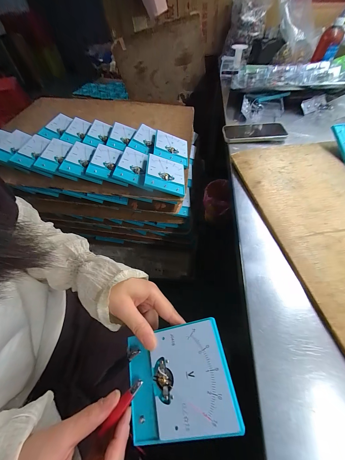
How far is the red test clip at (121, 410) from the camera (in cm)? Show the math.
Endpoints: (140, 379), (99, 436)
Real size: about 7.5 cm
Size in pixels = sqrt((140 - 99)^2 + (436 - 379)^2) = 70 px
Focal length: about 190 px
Distance from the camera = focal length * real size / size in pixels = 190 * 7.5 / 70 = 20.4 cm
